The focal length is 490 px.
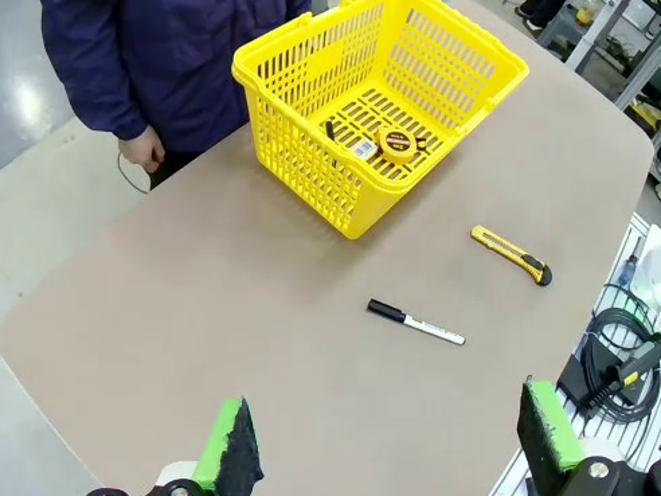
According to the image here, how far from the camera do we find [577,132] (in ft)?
2.909

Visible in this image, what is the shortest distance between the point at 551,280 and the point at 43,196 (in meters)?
1.645

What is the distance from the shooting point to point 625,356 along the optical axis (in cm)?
82.6

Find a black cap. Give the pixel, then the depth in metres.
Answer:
(386, 309), 0.615 metres

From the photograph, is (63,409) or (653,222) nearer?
(63,409)

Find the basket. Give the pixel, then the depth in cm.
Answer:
[316, 172], 57.6 cm

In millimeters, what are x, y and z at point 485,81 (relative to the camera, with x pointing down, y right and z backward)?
(-252, 232, -680)

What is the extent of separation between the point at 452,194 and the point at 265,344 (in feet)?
1.218

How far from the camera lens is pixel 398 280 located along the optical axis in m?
0.649

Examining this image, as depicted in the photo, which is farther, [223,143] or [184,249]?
[223,143]

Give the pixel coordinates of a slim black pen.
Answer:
(331, 129)

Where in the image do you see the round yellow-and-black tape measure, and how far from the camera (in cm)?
[397,145], 73.4 cm

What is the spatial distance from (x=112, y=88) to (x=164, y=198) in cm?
20.4

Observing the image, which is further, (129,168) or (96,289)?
(129,168)

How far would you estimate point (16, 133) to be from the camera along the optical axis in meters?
1.658

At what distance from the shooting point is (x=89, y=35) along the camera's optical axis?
581 millimetres

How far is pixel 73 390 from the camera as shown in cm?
50.1

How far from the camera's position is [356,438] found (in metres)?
0.541

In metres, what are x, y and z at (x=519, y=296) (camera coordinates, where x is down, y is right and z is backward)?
(0.071, 0.275, -0.674)

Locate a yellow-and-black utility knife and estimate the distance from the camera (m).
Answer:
(511, 254), 0.695 m

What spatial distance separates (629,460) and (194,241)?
0.834 metres

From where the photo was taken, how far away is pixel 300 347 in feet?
1.907
